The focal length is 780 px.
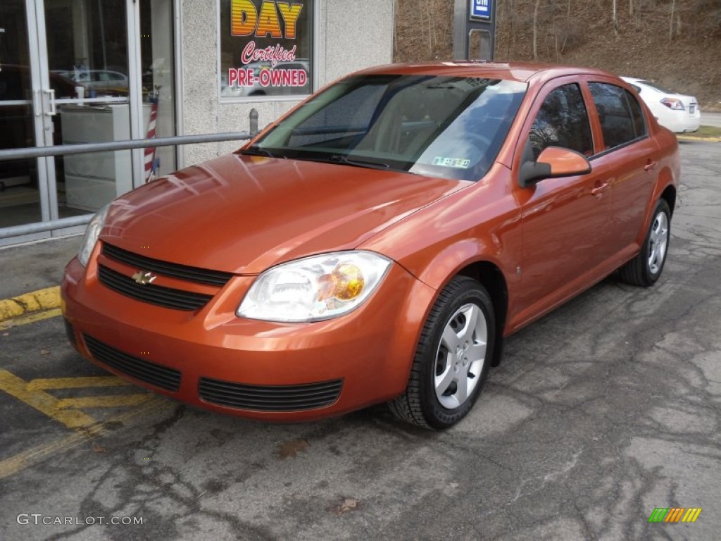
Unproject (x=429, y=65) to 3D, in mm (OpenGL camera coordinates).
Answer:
(433, 1293, -4938)

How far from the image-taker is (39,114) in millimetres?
7012

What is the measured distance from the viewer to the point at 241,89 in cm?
926

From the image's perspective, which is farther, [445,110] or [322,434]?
[445,110]

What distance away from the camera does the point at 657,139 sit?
601 cm

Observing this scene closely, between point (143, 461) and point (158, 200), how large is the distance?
1.25 metres

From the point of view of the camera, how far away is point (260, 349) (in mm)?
3018

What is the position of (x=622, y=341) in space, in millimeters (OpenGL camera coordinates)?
(1692, -457, -5055)

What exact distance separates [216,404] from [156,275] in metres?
0.61

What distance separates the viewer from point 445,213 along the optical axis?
11.8 feet

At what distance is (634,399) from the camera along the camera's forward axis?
4184mm

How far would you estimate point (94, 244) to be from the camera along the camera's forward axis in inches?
147

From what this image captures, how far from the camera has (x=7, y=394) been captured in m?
4.00

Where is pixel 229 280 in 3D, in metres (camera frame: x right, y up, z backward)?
(-0.53, -0.04, -3.15)

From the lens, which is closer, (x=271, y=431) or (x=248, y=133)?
(x=271, y=431)

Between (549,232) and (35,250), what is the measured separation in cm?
425

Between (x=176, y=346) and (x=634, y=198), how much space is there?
3604 mm

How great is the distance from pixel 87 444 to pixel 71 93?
4.83 metres

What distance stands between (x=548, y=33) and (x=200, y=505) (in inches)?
1524

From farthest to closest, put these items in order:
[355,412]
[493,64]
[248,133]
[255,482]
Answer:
[248,133] → [493,64] → [355,412] → [255,482]

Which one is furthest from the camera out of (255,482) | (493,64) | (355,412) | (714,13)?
(714,13)

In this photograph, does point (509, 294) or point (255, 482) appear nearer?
point (255, 482)

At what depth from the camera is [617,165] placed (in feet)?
16.8
